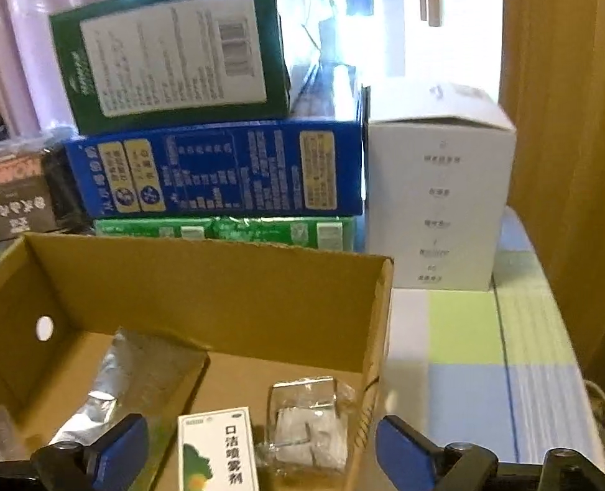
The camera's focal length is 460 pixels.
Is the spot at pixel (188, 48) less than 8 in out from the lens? No.
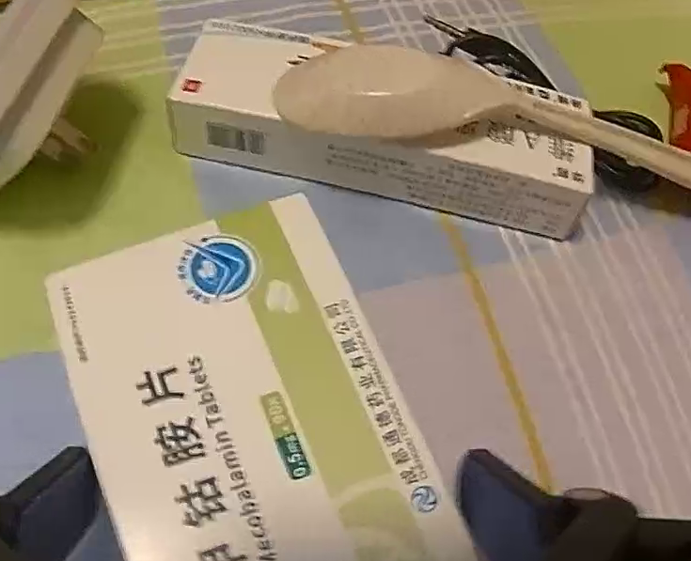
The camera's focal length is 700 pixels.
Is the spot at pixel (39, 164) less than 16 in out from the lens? Yes.
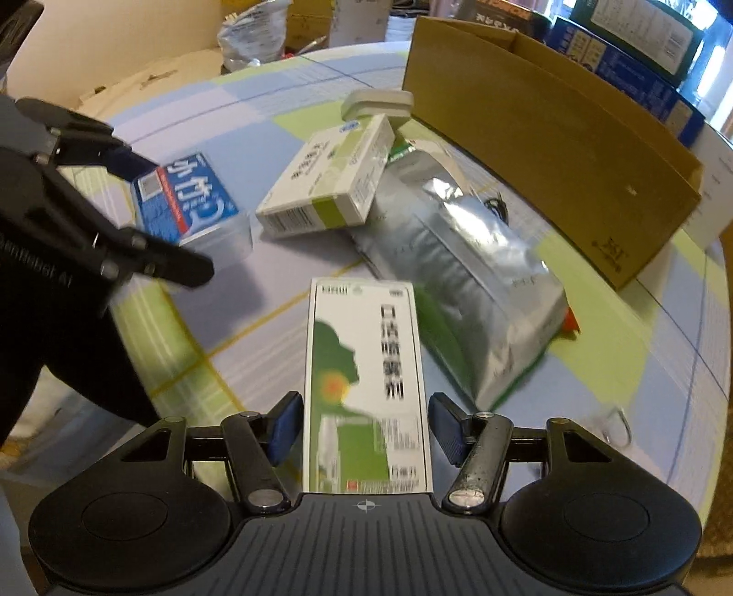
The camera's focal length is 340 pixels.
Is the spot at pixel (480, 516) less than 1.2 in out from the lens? No.
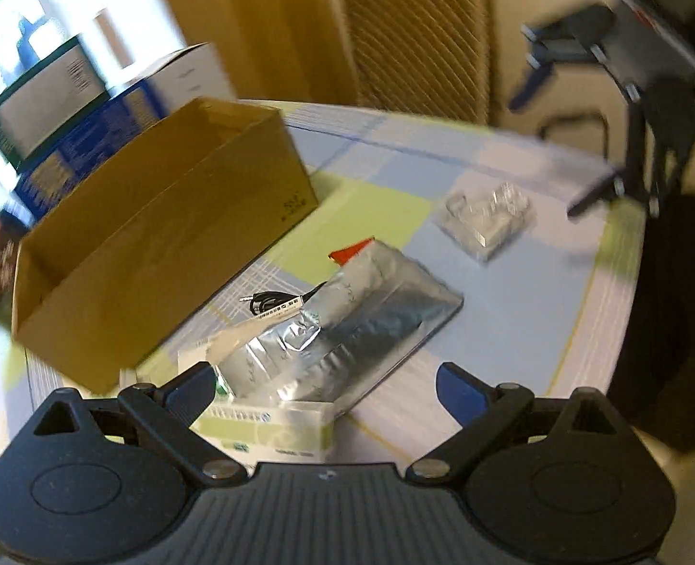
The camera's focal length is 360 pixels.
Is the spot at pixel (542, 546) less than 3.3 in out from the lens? Yes.
